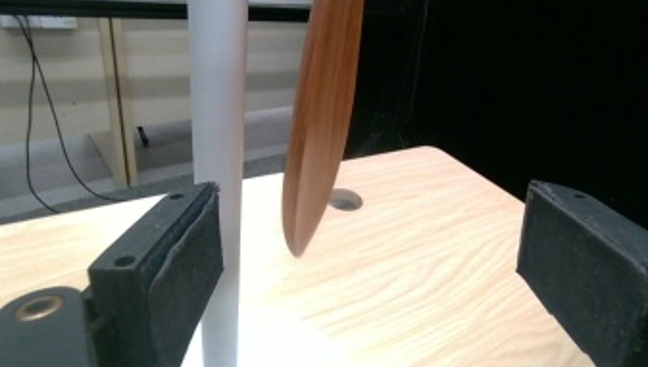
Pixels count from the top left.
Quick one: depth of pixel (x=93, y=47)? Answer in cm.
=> I'd say 123.0 cm.
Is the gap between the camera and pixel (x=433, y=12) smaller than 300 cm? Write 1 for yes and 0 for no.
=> 1
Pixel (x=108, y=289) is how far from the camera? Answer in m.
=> It's 0.065 m away.
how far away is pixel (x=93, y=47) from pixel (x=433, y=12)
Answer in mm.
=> I get 1087 mm.
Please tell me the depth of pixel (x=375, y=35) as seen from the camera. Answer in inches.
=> Approximately 53.6 in.
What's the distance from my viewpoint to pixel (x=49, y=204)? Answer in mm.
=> It's roughly 1378 mm from the lens.
